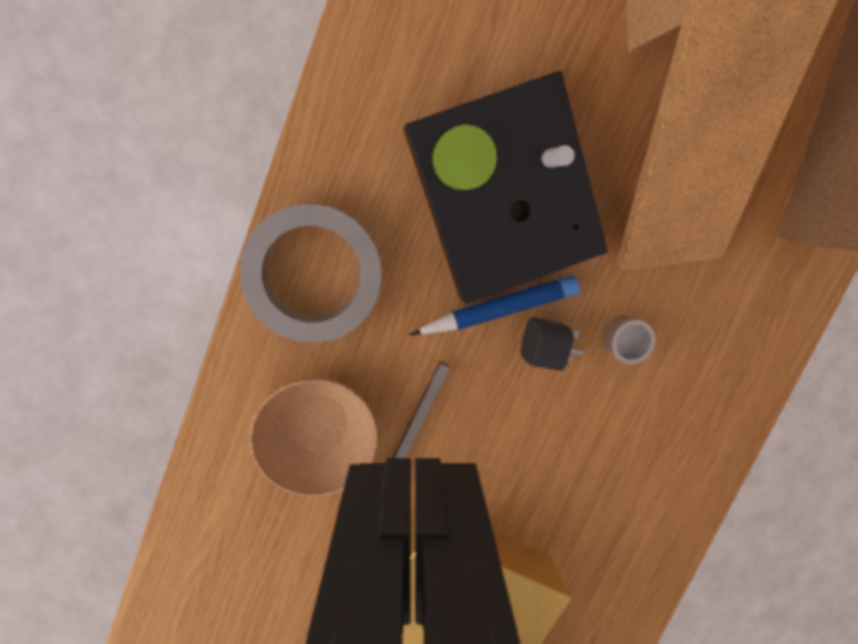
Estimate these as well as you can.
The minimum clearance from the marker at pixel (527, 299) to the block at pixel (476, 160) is 0.7 cm.
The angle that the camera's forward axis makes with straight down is 15 degrees.
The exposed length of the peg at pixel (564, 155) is 3.1 cm.
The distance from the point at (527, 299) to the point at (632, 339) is 11.1 cm.
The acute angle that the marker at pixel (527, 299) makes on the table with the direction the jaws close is 16 degrees.
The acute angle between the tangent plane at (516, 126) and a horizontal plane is 0 degrees.
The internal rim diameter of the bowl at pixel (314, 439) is 9.8 cm.
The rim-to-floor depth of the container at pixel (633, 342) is 1.6 cm.
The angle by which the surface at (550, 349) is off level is 0 degrees.
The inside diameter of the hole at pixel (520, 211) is 1.7 cm.
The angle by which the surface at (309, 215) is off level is 0 degrees.
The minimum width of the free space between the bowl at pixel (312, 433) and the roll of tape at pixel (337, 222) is 2.9 cm.
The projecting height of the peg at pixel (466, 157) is 1.5 cm.
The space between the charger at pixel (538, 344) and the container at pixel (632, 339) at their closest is 2.7 cm.
